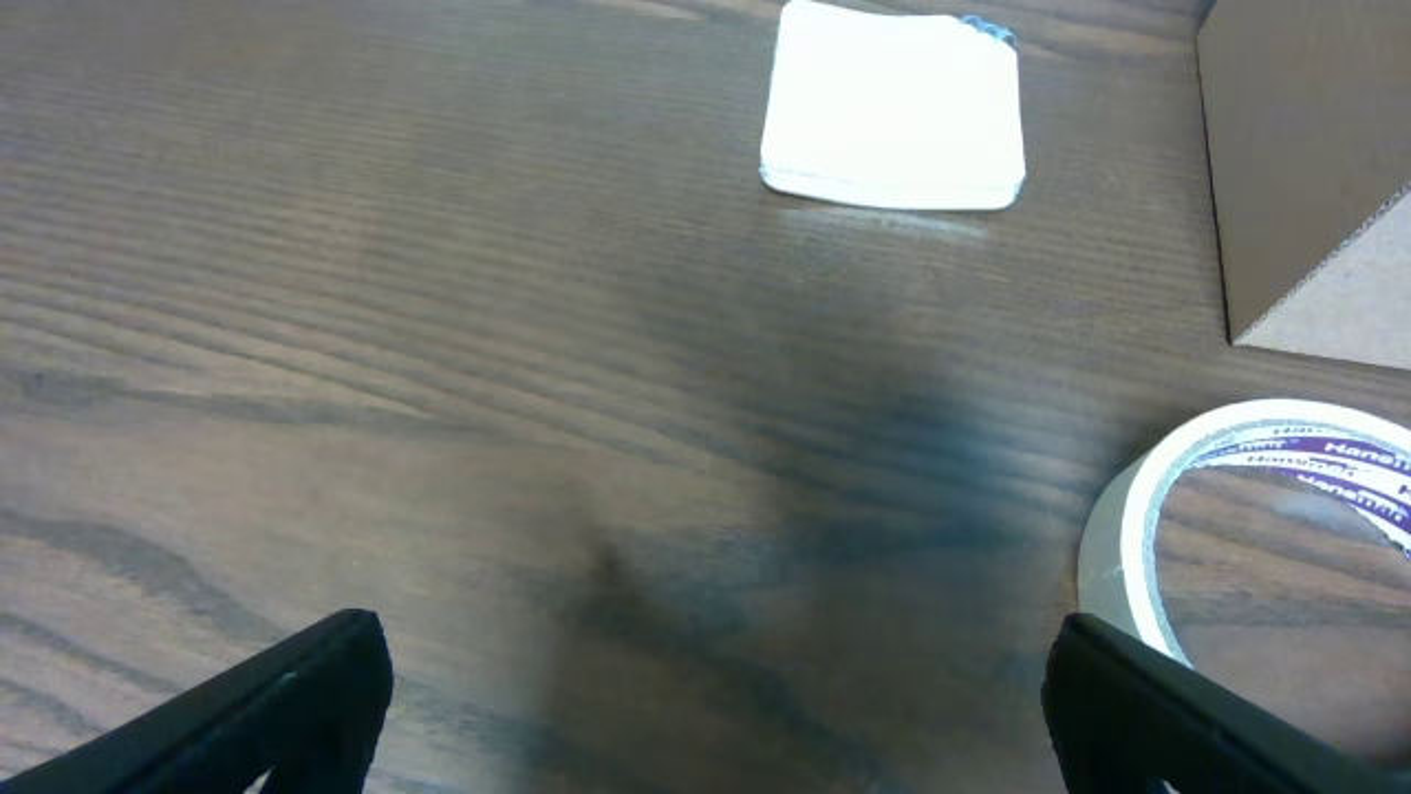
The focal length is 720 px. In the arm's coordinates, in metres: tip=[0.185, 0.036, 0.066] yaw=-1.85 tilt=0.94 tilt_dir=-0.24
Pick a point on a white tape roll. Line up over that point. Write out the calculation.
White tape roll: pixel (1319, 442)
Going straight down, the gripper lands at: (722, 703)
Error right in the image ≈ 0.139 m
Error up in the image ≈ 0.055 m
Image right, in the arm's axes = (cos(yaw), sin(yaw)) = (cos(-1.85), sin(-1.85)) = (-0.276, -0.961)
Image up, in the arm's axes = (-sin(yaw), cos(yaw)) = (0.961, -0.276)
Move = error right × image right + error up × image up = 0.139 × (-0.276, -0.961) + 0.055 × (0.961, -0.276) = (0.014, -0.149) m
New position = tip + move = (0.185, 0.036) + (0.014, -0.149) = (0.199, -0.113) m
Distance to move = √(0.014² + (-0.149)²) = 0.150 m
Lined up before moving (within 0.02 m)? 0.150 ≥ 0.02, so no
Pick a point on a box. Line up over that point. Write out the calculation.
Box: pixel (1306, 58)
Going straight down, the gripper lands at: (722, 703)
Error right in the image ≈ 0.158 m
Error up in the image ≈ 0.157 m
Image right, in the arm's axes = (cos(yaw), sin(yaw)) = (cos(-1.85), sin(-1.85)) = (-0.276, -0.961)
Image up, in the arm's axes = (-sin(yaw), cos(yaw)) = (0.961, -0.276)
Move = error right × image right + error up × image up = 0.158 × (-0.276, -0.961) + 0.157 × (0.961, -0.276) = (0.107, -0.195) m
New position = tip + move = (0.185, 0.036) + (0.107, -0.195) = (0.292, -0.159) m
Distance to move = √(0.107² + (-0.195)²) = 0.222 m
Lined up before moving (within 0.02 m)? 0.222 ≥ 0.02, so no
